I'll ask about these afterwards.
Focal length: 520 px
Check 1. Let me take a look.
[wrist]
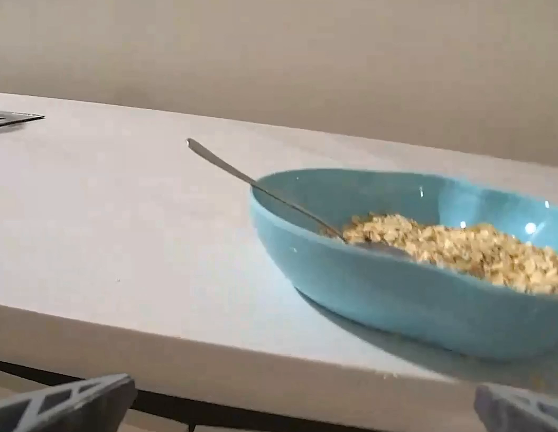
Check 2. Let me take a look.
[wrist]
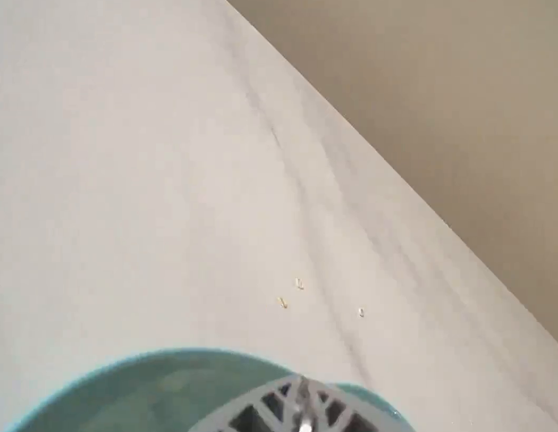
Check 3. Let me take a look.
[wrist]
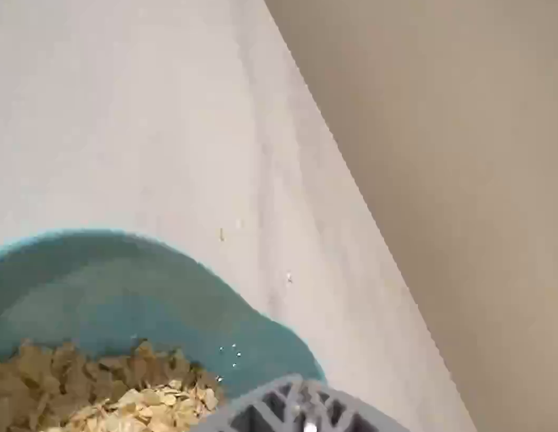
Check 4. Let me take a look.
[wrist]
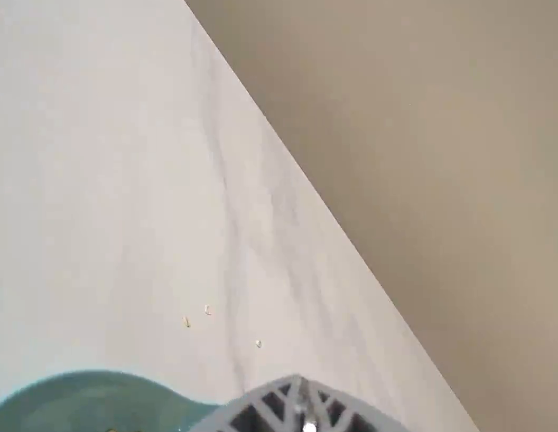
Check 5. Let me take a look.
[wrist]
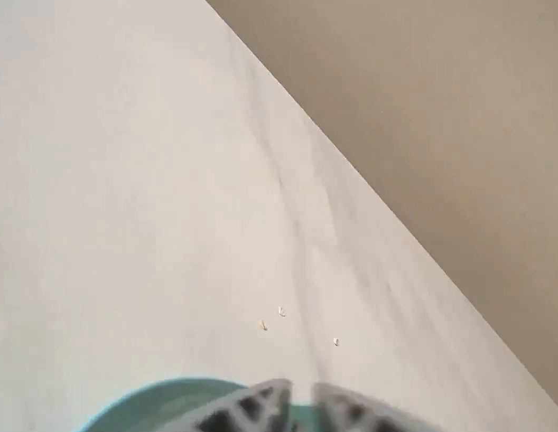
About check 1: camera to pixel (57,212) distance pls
I'd say 384 mm.
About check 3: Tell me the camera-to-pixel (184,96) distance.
It's about 357 mm away.
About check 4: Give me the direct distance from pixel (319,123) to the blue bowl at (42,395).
That's roughly 837 mm.
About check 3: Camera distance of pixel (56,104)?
226 mm from the camera.
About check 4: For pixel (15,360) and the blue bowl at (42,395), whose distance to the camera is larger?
I think pixel (15,360).
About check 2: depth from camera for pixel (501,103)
Around 887 mm.
